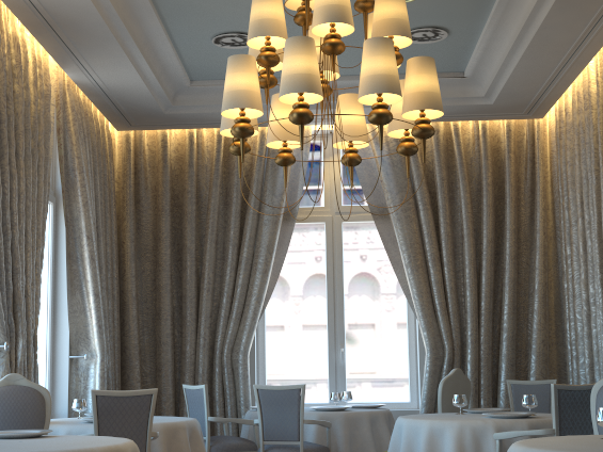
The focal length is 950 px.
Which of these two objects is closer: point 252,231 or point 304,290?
point 252,231

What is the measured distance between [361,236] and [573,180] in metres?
7.89

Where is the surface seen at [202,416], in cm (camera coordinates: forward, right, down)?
(904, -95, 183)

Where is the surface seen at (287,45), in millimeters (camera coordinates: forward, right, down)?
(5467, -81, -1043)

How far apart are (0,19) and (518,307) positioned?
6444mm

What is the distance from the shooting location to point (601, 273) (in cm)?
911

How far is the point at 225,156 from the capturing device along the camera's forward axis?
36.8 ft

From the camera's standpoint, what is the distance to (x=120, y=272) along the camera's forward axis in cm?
1083

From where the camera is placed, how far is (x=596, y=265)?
366 inches

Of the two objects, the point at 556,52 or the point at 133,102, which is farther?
the point at 133,102

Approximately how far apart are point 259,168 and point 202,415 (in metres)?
3.18

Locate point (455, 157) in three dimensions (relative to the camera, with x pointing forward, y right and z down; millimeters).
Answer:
(10986, 1770, -794)

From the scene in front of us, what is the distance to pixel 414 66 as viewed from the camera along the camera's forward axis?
5.84 m

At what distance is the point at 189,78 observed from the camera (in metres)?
10.0

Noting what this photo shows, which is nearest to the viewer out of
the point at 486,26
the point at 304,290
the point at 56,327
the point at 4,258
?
the point at 4,258

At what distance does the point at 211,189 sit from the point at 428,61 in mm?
5454

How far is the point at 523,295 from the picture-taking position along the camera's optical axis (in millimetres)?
10884

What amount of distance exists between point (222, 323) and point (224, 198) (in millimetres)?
1491

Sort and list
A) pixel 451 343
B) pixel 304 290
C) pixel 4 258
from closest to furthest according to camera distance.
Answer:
pixel 4 258 → pixel 451 343 → pixel 304 290

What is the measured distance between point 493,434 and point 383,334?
10404 mm

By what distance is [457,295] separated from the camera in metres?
10.8

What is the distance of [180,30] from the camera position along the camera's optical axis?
8.63 metres

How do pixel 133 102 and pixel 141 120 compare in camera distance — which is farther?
pixel 141 120
